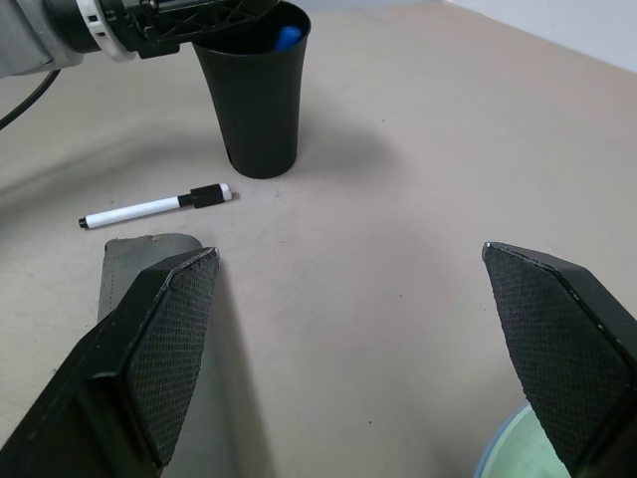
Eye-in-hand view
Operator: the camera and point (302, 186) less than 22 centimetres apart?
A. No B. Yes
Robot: A
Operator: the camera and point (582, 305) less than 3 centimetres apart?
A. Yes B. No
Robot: B
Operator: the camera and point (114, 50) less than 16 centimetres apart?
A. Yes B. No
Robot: B
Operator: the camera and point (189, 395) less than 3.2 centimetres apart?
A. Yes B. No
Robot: B
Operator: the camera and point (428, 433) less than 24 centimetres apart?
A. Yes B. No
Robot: A
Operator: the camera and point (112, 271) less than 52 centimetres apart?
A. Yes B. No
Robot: A
